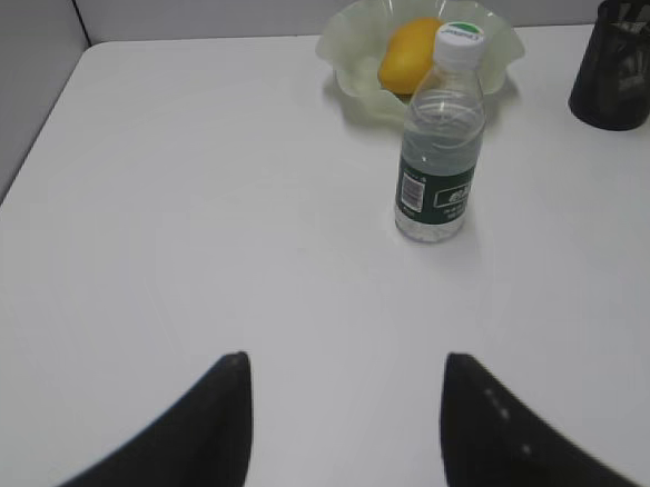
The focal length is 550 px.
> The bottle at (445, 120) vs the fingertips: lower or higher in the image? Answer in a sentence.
In the image, the bottle at (445, 120) appears higher than the fingertips.
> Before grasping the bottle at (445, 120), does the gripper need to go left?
no
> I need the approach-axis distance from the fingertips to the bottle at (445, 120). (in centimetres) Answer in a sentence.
In the pointing direction, the distance still to close between the jaws and the bottle at (445, 120) is 28.1 centimetres.
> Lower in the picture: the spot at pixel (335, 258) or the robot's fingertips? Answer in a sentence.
The robot's fingertips are lower in the picture.
